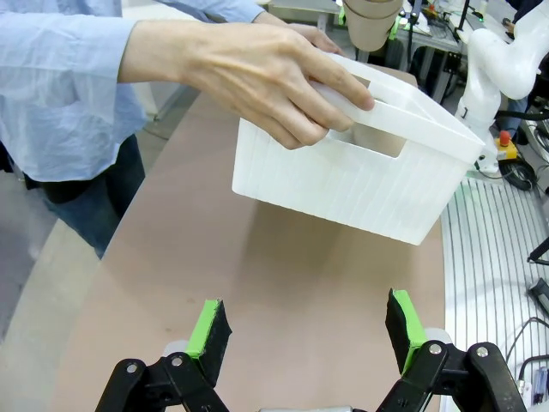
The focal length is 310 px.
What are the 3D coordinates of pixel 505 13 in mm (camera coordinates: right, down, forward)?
(2184, -1870, 1895)

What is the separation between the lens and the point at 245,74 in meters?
0.201

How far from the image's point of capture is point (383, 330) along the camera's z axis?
0.435m

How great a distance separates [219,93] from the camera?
21.9cm

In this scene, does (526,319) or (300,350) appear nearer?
(300,350)

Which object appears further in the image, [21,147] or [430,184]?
[21,147]

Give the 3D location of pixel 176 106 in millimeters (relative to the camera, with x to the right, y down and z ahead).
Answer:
(-787, -831, 2306)

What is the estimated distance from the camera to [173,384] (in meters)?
0.082

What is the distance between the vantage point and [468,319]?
560 millimetres

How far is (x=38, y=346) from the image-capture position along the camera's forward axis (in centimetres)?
121.6

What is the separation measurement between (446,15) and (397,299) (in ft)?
7.974

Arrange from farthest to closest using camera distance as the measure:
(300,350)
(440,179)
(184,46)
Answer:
(300,350) → (440,179) → (184,46)

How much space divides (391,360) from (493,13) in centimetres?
321.7

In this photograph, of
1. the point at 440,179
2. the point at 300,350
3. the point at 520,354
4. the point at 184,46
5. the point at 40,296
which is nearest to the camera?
the point at 184,46

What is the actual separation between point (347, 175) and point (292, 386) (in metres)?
0.298

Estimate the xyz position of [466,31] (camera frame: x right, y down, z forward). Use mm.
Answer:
(1242, -1166, 1503)

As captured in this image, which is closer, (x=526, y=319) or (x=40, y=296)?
(x=526, y=319)

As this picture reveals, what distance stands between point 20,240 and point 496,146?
8.550 ft

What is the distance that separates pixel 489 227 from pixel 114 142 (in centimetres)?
94.0

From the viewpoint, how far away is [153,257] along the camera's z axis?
0.508m

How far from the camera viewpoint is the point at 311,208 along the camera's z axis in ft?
1.141

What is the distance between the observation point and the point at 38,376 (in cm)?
111.8

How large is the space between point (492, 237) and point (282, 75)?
0.760 m
